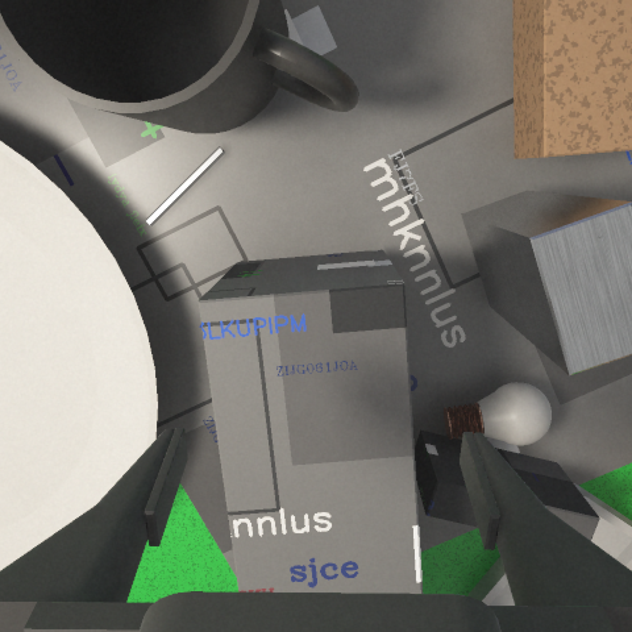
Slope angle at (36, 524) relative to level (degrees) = 33
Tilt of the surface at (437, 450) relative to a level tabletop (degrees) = 90
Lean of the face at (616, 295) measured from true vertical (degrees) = 90
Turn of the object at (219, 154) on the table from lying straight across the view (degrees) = 43
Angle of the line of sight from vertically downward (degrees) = 13
